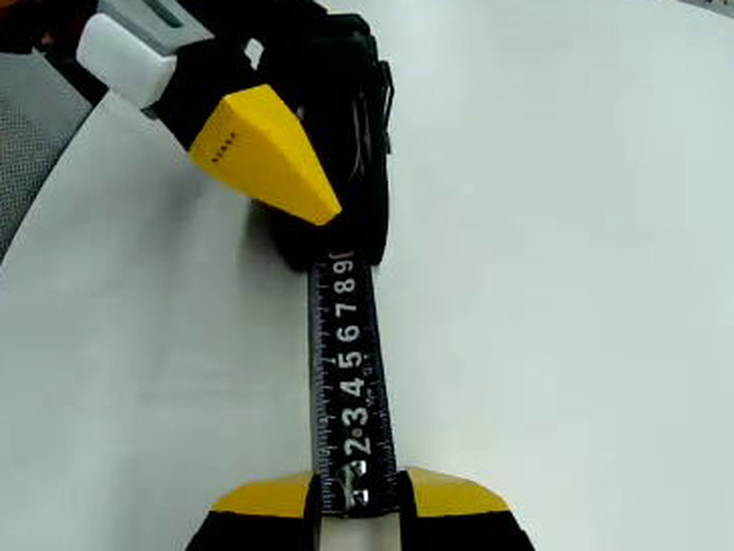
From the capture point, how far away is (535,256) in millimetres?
176

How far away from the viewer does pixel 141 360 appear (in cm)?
15.9

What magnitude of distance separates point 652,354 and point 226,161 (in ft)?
0.571

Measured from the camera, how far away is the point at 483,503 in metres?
0.085

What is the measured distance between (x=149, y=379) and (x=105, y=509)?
0.058 metres

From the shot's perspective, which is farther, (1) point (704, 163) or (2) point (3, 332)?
(1) point (704, 163)

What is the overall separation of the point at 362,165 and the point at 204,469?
0.394ft

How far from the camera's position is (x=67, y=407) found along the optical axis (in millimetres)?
146

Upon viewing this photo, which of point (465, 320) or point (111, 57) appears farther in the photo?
point (465, 320)

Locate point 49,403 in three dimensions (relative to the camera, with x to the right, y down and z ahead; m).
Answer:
(-0.142, 0.058, 0.147)

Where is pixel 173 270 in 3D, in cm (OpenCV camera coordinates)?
(-9.0, -0.2, 18.5)

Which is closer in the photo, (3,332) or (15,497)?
(15,497)

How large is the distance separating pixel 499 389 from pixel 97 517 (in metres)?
0.160

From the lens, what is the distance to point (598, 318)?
0.513 ft

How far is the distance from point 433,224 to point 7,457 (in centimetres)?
23.0

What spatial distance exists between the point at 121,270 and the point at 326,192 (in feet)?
0.412

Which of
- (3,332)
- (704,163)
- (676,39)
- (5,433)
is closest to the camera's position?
(5,433)

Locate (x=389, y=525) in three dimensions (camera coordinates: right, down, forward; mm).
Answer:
(8, 79, 118)

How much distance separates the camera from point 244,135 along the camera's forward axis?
116 millimetres

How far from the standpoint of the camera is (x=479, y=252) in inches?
7.04

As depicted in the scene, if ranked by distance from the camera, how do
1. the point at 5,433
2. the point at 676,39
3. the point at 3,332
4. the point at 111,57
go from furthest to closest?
the point at 676,39
the point at 3,332
the point at 5,433
the point at 111,57

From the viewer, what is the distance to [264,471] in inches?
5.20

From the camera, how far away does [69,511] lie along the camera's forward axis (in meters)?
0.120
